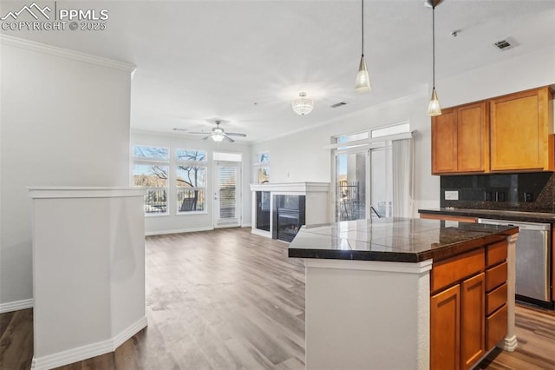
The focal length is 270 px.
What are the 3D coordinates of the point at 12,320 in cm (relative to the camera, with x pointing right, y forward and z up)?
(-269, 273, -137)

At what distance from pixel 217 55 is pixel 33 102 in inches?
81.9

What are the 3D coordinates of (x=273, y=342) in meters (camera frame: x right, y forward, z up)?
(-0.03, 2.30, -1.35)

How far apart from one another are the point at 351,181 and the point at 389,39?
3374 millimetres

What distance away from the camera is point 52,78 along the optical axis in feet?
9.91

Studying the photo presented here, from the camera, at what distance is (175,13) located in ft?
7.97

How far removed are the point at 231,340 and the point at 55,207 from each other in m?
1.80

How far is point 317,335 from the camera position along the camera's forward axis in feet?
4.83

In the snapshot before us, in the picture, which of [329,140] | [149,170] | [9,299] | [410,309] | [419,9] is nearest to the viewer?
[410,309]

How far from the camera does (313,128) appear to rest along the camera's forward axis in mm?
6926

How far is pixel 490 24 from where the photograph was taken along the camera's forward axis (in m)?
2.61

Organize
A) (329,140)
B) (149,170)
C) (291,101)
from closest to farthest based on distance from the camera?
1. (291,101)
2. (329,140)
3. (149,170)

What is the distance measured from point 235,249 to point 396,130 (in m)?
4.04

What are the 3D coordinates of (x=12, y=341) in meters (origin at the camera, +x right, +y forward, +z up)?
(-2.31, 2.34, -1.36)

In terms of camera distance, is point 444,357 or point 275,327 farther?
point 275,327

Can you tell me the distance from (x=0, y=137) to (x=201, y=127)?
435cm

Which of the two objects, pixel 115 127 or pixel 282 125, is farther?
pixel 282 125

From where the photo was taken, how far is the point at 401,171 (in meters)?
4.65

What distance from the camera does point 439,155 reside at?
13.2 ft

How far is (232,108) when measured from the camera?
5355 mm

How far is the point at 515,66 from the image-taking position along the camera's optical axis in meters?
3.28

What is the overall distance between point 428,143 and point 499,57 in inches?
56.2
